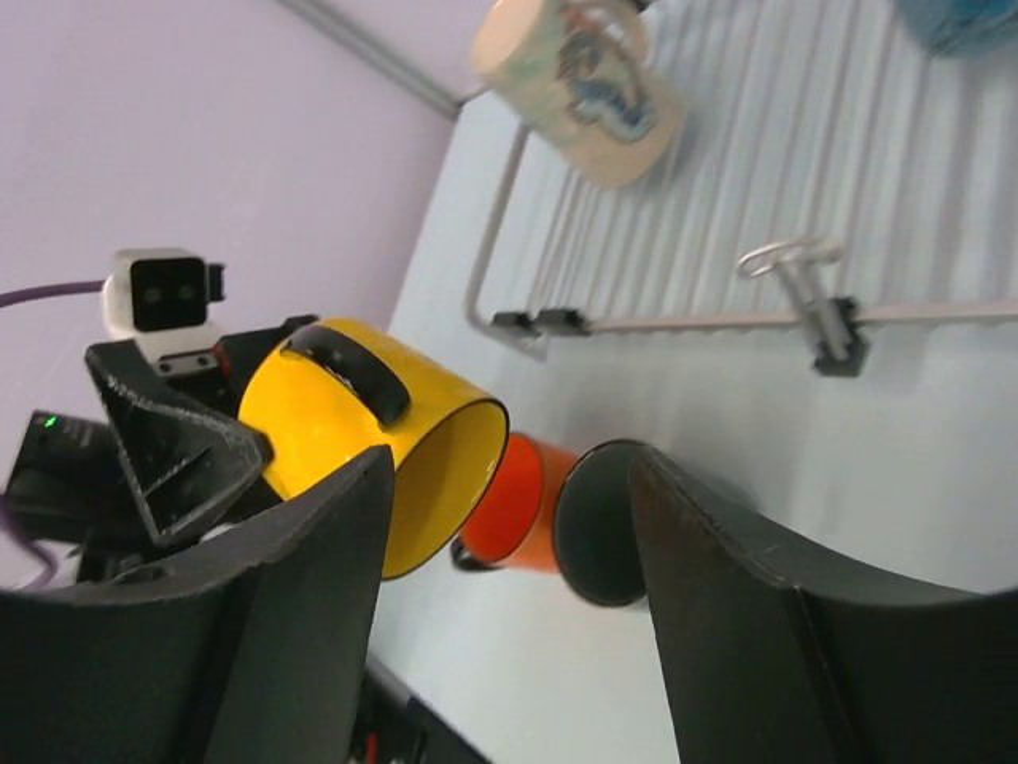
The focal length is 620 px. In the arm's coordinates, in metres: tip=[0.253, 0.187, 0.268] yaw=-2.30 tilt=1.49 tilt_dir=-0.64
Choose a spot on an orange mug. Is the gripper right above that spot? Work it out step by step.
Orange mug: pixel (506, 534)
Where the gripper would land: (914, 608)
Offset right in the picture ≈ -0.191 m
Offset up in the picture ≈ 0.067 m
Picture right, in the arm's axes = (cos(yaw), sin(yaw)) = (cos(-2.30), sin(-2.30)) = (-0.666, -0.746)
Picture up, in the arm's axes = (-sin(yaw), cos(yaw)) = (0.746, -0.666)
Move = offset right · picture right + offset up · picture up = -0.191 · (-0.666, -0.746) + 0.067 · (0.746, -0.666) = (0.177, 0.098) m
New position = tip + move = (0.253, 0.187) + (0.177, 0.098) = (0.430, 0.285) m
Distance to move = √(0.177² + 0.098²) = 0.202 m
Lined up (within 0.02 m)? 0.202 ≥ 0.02, so no
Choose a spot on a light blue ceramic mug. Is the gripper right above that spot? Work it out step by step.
Light blue ceramic mug: pixel (951, 27)
Where the gripper would land: (914, 608)
Offset right in the picture ≈ 0.122 m
Offset up in the picture ≈ 0.235 m
Picture right, in the arm's axes = (cos(yaw), sin(yaw)) = (cos(-2.30), sin(-2.30)) = (-0.666, -0.746)
Picture up, in the arm's axes = (-sin(yaw), cos(yaw)) = (0.746, -0.666)
Move = offset right · picture right + offset up · picture up = 0.122 · (-0.666, -0.746) + 0.235 · (0.746, -0.666) = (0.094, -0.248) m
New position = tip + move = (0.253, 0.187) + (0.094, -0.248) = (0.347, -0.061) m
Distance to move = √(0.094² + (-0.248)²) = 0.265 m
Lined up (within 0.02 m)? 0.265 ≥ 0.02, so no
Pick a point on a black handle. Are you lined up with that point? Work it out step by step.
Black handle: pixel (361, 373)
Where the gripper would land: (914, 608)
Offset right in the picture ≈ -0.068 m
Offset up in the picture ≈ 0.054 m
Picture right, in the arm's axes = (cos(yaw), sin(yaw)) = (cos(-2.30), sin(-2.30)) = (-0.666, -0.746)
Picture up, in the arm's axes = (-sin(yaw), cos(yaw)) = (0.746, -0.666)
Move = offset right · picture right + offset up · picture up = -0.068 · (-0.666, -0.746) + 0.054 · (0.746, -0.666) = (0.086, 0.015) m
New position = tip + move = (0.253, 0.187) + (0.086, 0.015) = (0.339, 0.202) m
Distance to move = √(0.086² + 0.015²) = 0.087 m
Lined up (within 0.02 m)? 0.087 ≥ 0.02, so no
